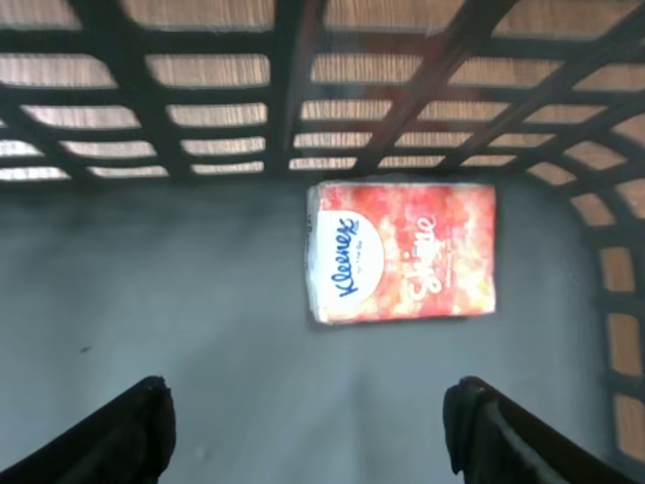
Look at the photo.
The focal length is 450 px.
Please compare point column 226, row 459 and point column 277, row 116 and say which is nearer to the camera. point column 277, row 116
Please compare point column 303, row 138 and point column 26, row 112 and say which is nearer to the camera. point column 26, row 112
Please compare point column 257, row 380 and point column 640, row 168 and say which is nearer to the camera. point column 640, row 168
Camera-to-point column 458, row 193 range, in centimeters? 17.9
How long would a straight line from point column 26, row 112 to point column 303, row 138 be, in centimeters? 7.7
